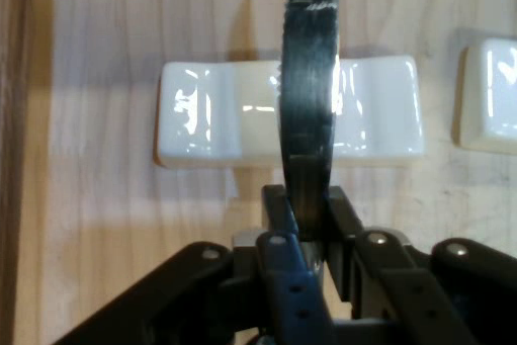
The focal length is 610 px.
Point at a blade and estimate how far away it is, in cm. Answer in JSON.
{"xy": [309, 60], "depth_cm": 14.9}
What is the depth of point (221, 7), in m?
0.275
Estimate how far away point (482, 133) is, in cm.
24.0
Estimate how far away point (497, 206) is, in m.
0.249
